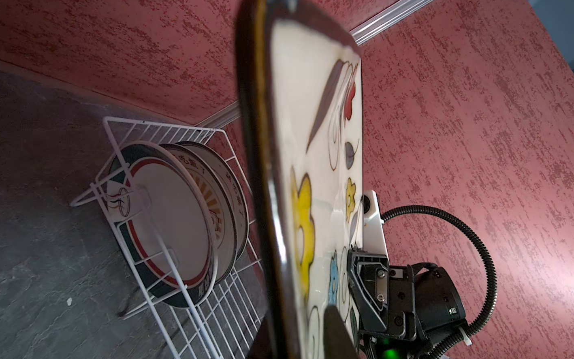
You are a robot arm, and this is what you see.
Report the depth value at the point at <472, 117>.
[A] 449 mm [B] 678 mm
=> B
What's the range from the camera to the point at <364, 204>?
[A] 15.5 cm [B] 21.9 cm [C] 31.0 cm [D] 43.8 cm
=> C
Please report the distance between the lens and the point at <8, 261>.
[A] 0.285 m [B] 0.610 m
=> A
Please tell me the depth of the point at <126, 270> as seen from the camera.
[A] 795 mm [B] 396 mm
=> B
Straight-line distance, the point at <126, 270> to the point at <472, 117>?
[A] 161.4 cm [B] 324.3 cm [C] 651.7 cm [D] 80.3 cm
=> D
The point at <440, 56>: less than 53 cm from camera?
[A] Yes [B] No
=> B
